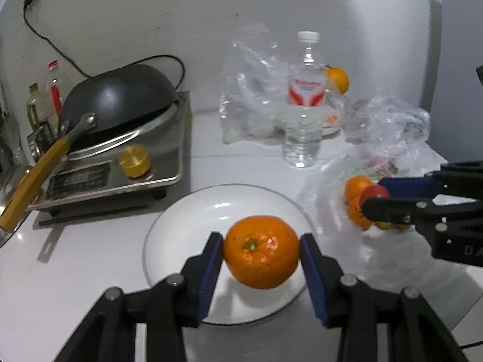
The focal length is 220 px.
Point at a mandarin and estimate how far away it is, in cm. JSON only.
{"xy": [261, 252], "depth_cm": 10.5}
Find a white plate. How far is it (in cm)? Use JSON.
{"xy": [176, 218], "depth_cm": 24.3}
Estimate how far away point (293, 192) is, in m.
0.32
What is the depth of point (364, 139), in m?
0.35
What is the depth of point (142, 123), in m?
0.32
